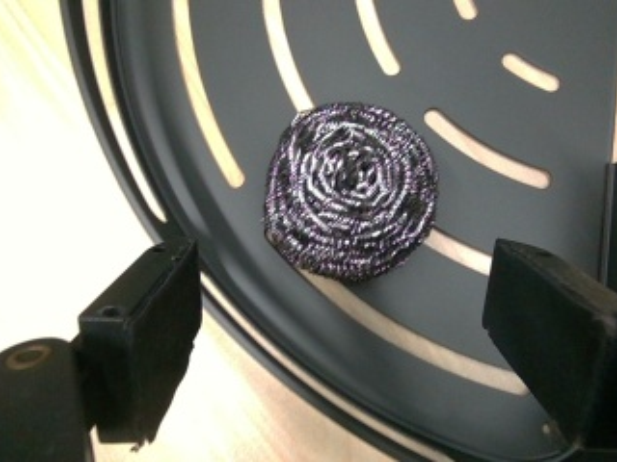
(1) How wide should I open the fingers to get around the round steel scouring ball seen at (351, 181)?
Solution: Approximately 5.5 centimetres
